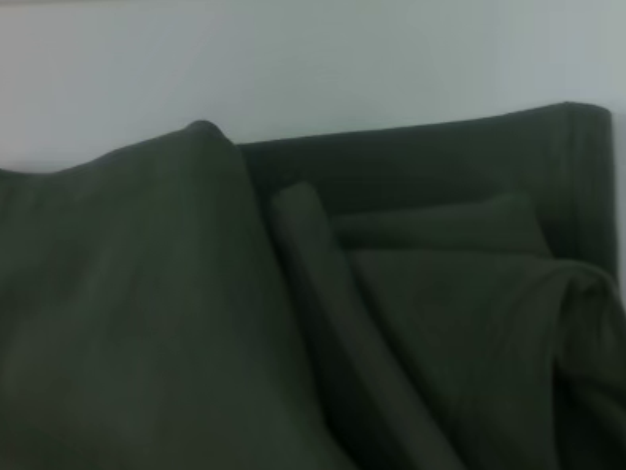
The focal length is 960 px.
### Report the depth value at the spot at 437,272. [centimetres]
It's roughly 25.0 centimetres from the lens.

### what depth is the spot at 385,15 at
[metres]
Maybe 0.348 metres.

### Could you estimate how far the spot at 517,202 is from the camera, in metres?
Roughly 0.267 metres from the viewpoint.

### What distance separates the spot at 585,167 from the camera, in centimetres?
Somewhere near 27.7 centimetres.

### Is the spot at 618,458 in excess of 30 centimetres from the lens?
no

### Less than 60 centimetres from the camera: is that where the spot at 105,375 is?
yes

